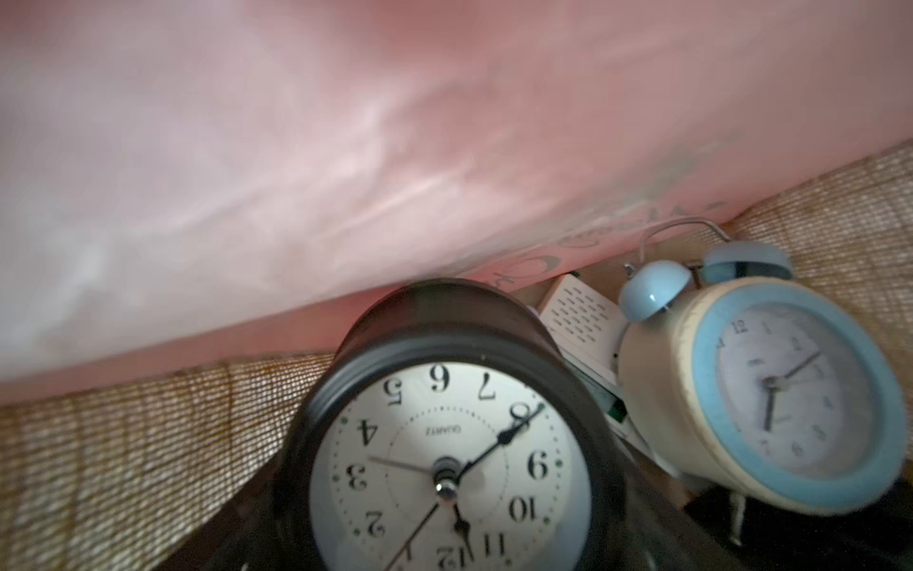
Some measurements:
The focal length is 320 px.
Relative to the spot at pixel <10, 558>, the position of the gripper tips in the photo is higher.
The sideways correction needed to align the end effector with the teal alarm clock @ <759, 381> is 121 mm right.
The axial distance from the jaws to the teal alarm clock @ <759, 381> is 32 mm.
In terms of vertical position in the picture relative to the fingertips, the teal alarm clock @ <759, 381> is further up.
